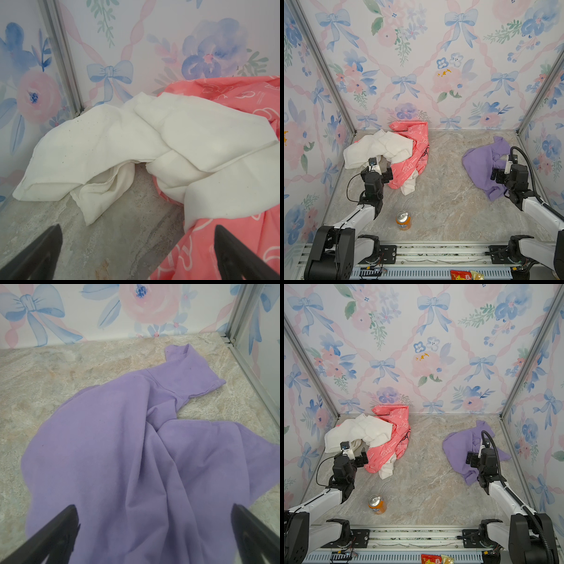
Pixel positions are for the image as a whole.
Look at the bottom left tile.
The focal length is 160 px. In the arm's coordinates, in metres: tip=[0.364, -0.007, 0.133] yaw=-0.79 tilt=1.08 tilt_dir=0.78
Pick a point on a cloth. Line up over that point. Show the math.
Cloth: at (149, 453)
Spot straight below the gripper: (154, 525)
Gap right in the image ≈ -0.007 m
Gap up in the image ≈ 0.074 m
Image right, in the arm's axes = (cos(yaw), sin(yaw)) = (cos(-0.79), sin(-0.79)) = (0.704, -0.710)
Image up, in the arm's axes = (-sin(yaw), cos(yaw)) = (0.710, 0.704)
Move = gap right × image right + gap up × image up = -0.007 × (0.704, -0.710) + 0.074 × (0.710, 0.704) = (0.048, 0.057) m
New position = tip + move = (0.364, -0.007) + (0.048, 0.057) = (0.412, 0.050) m
Distance to move = √(0.048² + 0.057²) = 0.075 m
Lined up before the move (within 0.02 m)? 0.075 ≥ 0.02, so no
